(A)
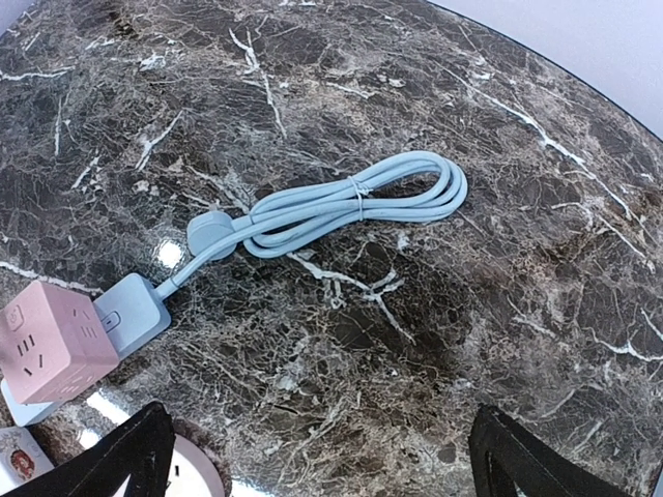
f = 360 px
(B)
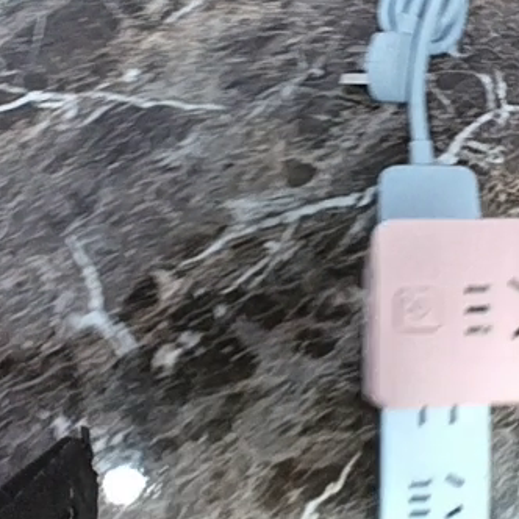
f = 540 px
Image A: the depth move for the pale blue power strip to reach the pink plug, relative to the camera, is closer
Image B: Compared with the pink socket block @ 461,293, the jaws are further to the left in the image.
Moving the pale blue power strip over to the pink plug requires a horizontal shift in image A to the left.
